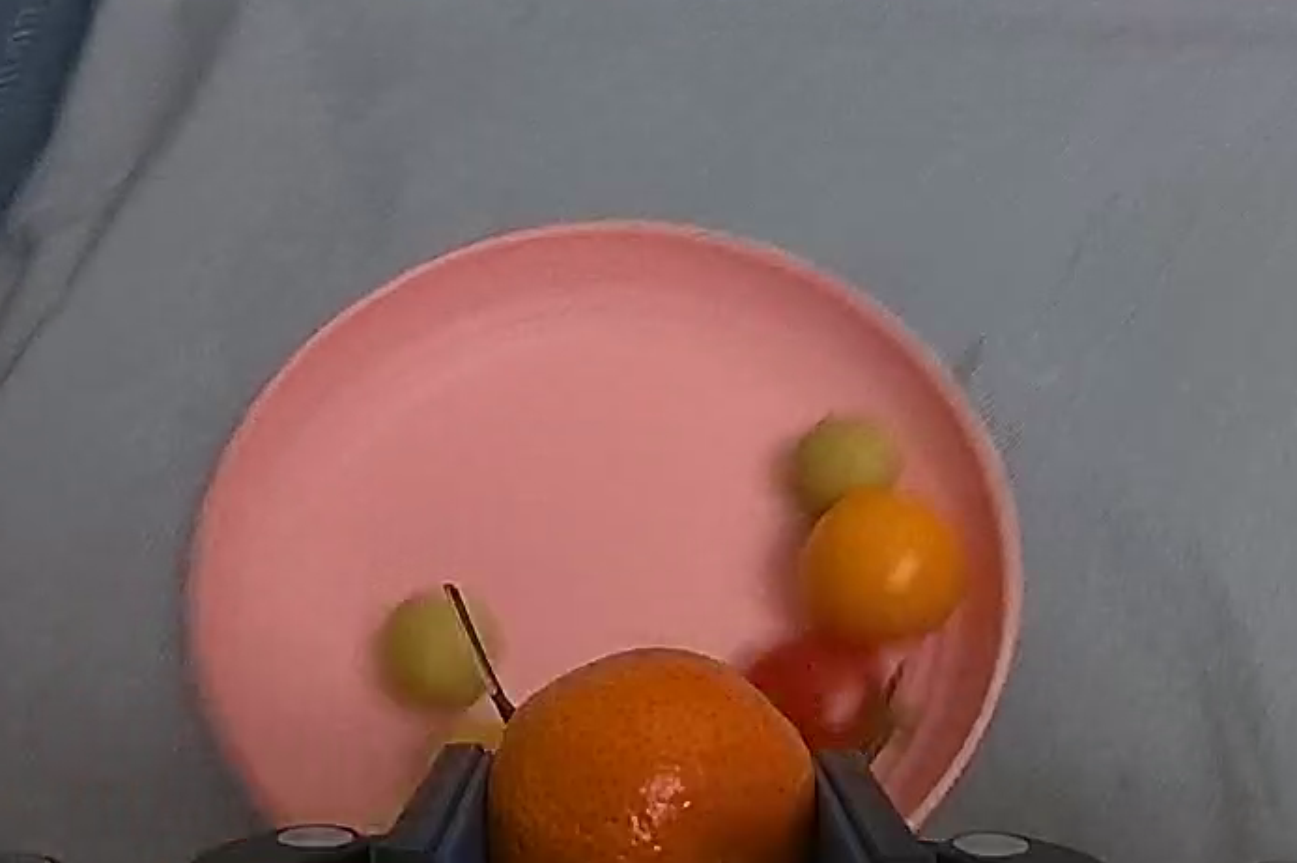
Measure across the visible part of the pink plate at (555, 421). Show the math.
True span ≈ 20.3 cm
Edge pixels: (194, 528), (1015, 523)
Apparent span = √((1015 − 194)² + (528 − 523)²) = 821 px
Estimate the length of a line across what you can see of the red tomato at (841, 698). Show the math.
True span ≈ 3.2 cm
Edge pixels: (789, 642), (881, 742)
Apparent span = √((881 − 789)² + (742 − 642)²) = 136 px
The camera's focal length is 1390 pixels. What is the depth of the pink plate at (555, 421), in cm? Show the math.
Depth = focal length × true span / apparent span = 1390 × 20.3 / 821 = 34.4 cm
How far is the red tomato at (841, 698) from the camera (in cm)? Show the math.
Depth = focal length × true span / apparent span = 1390 × 3.2 / 136 = 32.7 cm
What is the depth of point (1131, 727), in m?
0.325
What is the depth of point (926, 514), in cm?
32.6
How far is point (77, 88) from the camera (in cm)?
46.3
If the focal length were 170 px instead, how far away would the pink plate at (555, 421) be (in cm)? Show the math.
Depth = focal length × true span / apparent span = 170 × 20.3 / 821 = 4.2 cm
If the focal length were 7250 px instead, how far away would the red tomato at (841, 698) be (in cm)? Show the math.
Depth = focal length × true span / apparent span = 7250 × 3.2 / 136 = 170.6 cm
